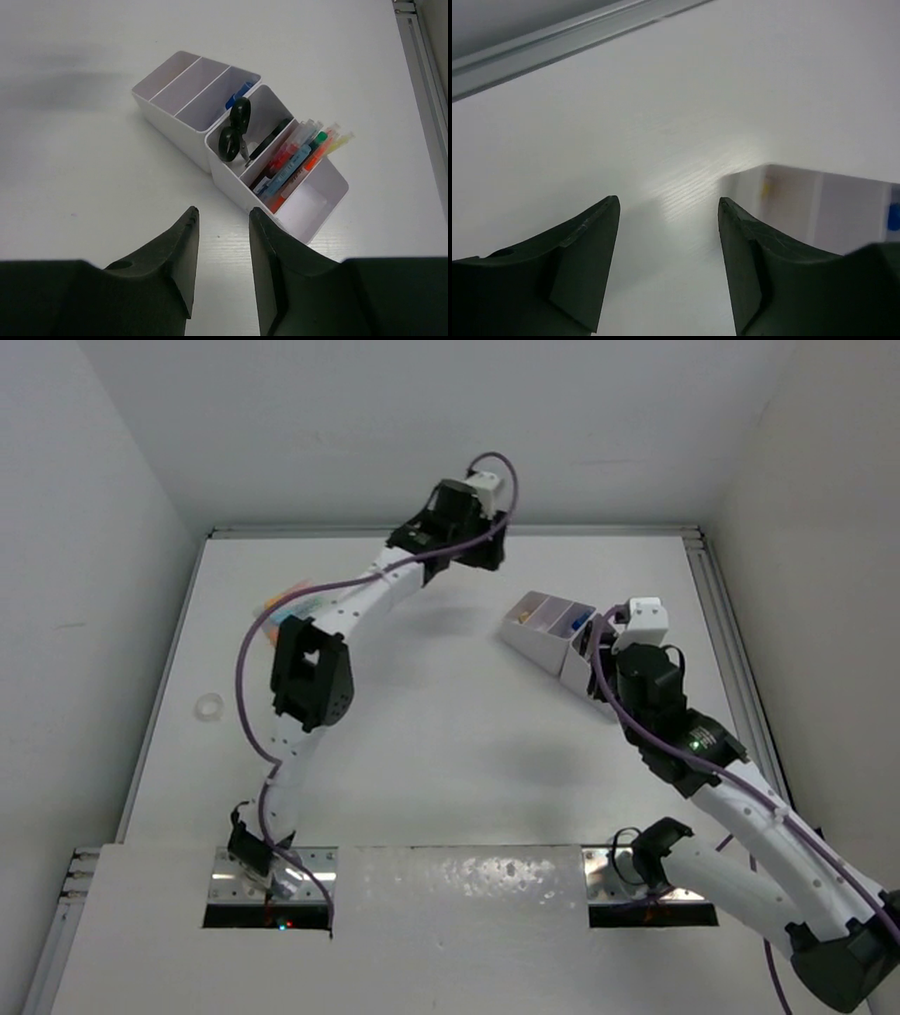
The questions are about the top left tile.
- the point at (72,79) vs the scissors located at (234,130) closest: scissors located at (234,130)
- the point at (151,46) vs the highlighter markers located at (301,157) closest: highlighter markers located at (301,157)
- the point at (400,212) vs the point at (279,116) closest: point at (279,116)
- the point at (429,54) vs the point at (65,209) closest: point at (65,209)
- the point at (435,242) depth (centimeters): 36.6
